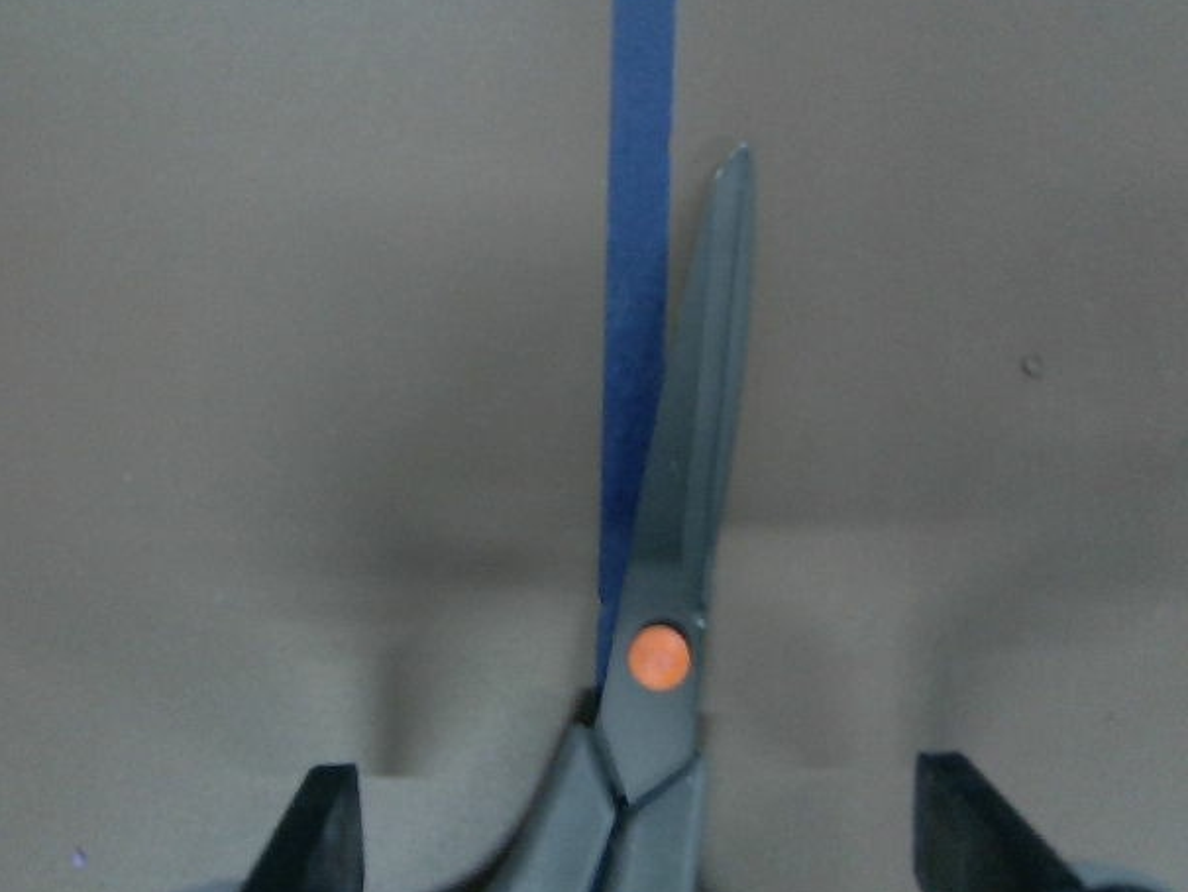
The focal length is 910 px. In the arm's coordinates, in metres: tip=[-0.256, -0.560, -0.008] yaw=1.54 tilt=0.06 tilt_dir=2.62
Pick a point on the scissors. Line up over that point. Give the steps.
Scissors: pixel (688, 466)
Going straight down, the gripper lands at: (631, 776)
Gap right in the picture ~ 0.009 m
Gap up in the picture ~ 0.055 m
Picture right, in the arm's axes = (cos(yaw), sin(yaw)) = (cos(1.54), sin(1.54)) = (0.031, 1.000)
Picture up, in the arm's axes = (-sin(yaw), cos(yaw)) = (-1.000, 0.031)
Move = gap right * picture right + gap up * picture up = 0.009 * (0.031, 1.000) + 0.055 * (-1.000, 0.031) = (-0.055, 0.011) m
Target = tip + move = (-0.256, -0.560) + (-0.055, 0.011) = (-0.311, -0.549) m
Length of the move = sqrt((-0.055)**2 + 0.011**2) = 0.056 m
Lined up to begin with (within 0.02 m)? 0.056 >= 0.02, so no
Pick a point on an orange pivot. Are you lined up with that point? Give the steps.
Orange pivot: pixel (656, 657)
Going straight down, the gripper lands at: (631, 776)
Gap right in the picture ~ 0.003 m
Gap up in the picture ~ 0.025 m
Picture right, in the arm's axes = (cos(yaw), sin(yaw)) = (cos(1.54), sin(1.54)) = (0.031, 1.000)
Picture up, in the arm's axes = (-sin(yaw), cos(yaw)) = (-1.000, 0.031)
Move = gap right * picture right + gap up * picture up = 0.003 * (0.031, 1.000) + 0.025 * (-1.000, 0.031) = (-0.025, 0.004) m
Target = tip + move = (-0.256, -0.560) + (-0.025, 0.004) = (-0.281, -0.556) m
Length of the move = sqrt((-0.025)**2 + 0.004**2) = 0.025 m
Lined up (within 0.02 m)? 0.025 >= 0.02, so no
